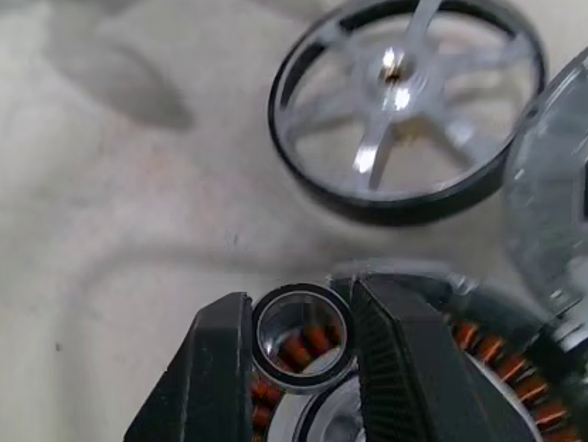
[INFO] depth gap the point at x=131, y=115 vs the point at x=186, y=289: 0.033 m.
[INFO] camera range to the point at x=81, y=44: 0.220 m.
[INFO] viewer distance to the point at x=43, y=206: 0.184 m.
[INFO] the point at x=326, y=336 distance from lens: 0.118 m.
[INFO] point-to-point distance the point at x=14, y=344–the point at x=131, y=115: 0.089 m.
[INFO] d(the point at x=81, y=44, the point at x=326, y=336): 0.167 m.
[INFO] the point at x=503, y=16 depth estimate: 0.174 m.
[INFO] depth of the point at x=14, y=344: 0.159 m.
